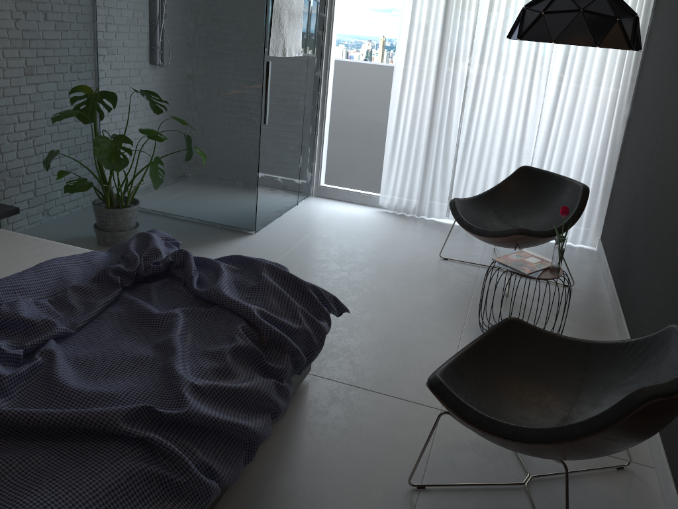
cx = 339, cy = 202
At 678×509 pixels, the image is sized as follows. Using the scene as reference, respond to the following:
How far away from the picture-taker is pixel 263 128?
422 cm

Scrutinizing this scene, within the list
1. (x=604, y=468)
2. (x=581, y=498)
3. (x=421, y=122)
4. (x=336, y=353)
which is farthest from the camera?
(x=421, y=122)

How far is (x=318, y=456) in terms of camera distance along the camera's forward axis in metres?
2.22

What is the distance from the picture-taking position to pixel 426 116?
4935mm

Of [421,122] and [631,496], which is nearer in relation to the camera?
[631,496]

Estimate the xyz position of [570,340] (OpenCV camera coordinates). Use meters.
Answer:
(0.93, 0.55, 2.34)

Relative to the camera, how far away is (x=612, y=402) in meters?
2.06

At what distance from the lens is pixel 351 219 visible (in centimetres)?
495

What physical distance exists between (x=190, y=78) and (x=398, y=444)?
2.99 m

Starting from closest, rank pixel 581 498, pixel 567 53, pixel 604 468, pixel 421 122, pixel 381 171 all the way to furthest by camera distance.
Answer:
pixel 581 498 < pixel 604 468 < pixel 567 53 < pixel 421 122 < pixel 381 171

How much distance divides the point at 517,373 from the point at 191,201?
295 centimetres

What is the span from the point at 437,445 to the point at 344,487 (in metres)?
0.45

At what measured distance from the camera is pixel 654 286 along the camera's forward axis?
2846 mm

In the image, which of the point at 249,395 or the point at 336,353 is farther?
the point at 336,353

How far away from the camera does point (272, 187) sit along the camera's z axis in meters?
4.56

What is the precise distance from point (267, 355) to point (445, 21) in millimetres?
3470

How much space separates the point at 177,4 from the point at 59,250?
2135mm

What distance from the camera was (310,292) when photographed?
2254 mm

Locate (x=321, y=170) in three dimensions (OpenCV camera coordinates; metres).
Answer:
(-0.16, -0.29, 5.42)

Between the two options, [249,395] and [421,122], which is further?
[421,122]

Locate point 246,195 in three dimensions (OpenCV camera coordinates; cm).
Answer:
(-69, -5, 435)

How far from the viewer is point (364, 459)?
2.22 meters

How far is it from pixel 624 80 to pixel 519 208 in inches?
50.2
